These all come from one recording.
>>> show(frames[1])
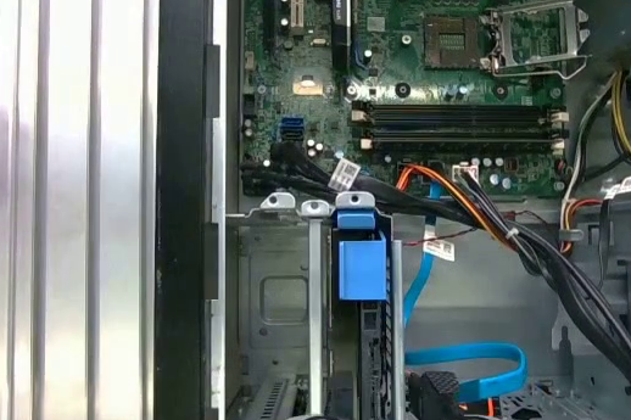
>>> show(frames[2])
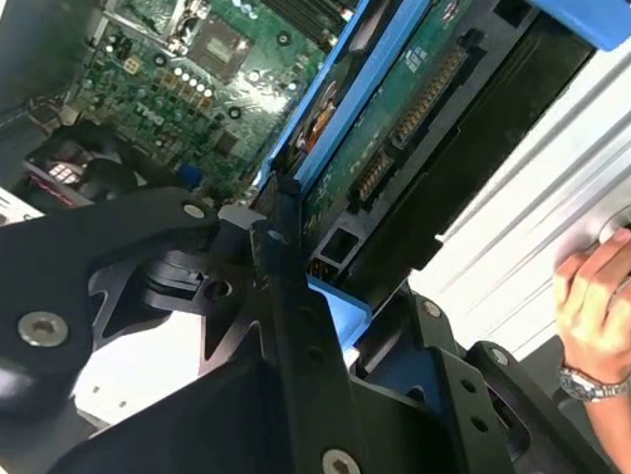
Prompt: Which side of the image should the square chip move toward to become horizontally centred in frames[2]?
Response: Right.

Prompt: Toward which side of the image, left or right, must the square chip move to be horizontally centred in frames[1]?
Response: Left.

